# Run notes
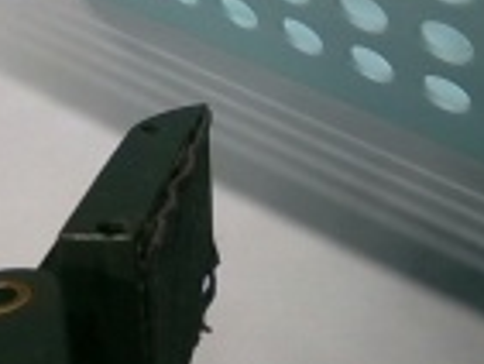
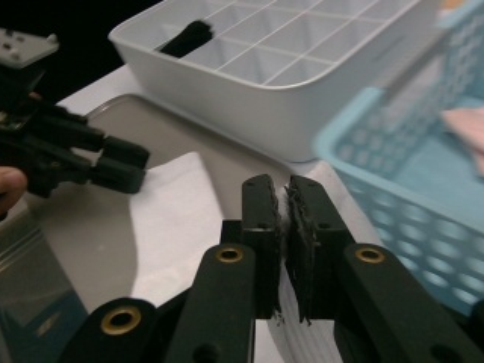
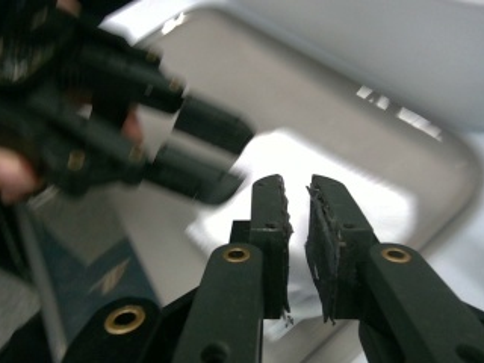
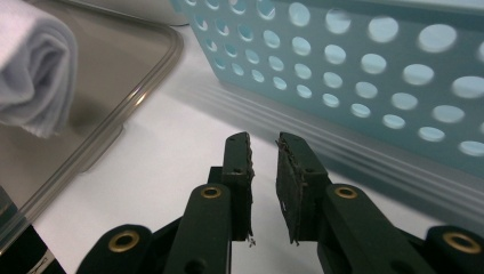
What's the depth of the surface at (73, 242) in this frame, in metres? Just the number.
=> 0.141
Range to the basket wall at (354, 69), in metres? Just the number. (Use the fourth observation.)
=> 0.100
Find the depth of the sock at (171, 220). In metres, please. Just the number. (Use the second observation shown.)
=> 0.259
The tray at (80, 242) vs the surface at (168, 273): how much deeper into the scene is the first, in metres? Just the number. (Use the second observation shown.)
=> 0.049
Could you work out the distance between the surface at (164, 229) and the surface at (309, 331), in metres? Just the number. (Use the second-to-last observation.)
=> 0.102
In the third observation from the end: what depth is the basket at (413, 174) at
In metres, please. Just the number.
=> 0.235
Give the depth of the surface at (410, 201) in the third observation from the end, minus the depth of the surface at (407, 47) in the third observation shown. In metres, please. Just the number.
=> -0.034
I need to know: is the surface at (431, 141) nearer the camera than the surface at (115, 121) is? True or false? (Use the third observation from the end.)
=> True.
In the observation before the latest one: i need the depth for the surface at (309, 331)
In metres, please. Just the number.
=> 0.141
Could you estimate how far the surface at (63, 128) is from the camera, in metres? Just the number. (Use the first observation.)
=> 0.170
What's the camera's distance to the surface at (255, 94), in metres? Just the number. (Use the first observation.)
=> 0.163
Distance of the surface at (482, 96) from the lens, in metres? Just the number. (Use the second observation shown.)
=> 0.270
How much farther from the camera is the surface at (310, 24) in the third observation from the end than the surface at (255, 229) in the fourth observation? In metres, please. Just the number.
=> 0.232
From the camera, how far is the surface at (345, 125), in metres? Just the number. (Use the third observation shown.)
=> 0.201
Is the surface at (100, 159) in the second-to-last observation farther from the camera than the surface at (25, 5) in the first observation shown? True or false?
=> False.
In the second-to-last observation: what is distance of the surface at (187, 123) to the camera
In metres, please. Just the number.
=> 0.176
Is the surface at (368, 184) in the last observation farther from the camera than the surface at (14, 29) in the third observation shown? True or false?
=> False.
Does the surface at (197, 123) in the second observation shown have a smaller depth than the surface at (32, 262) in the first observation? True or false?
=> False.
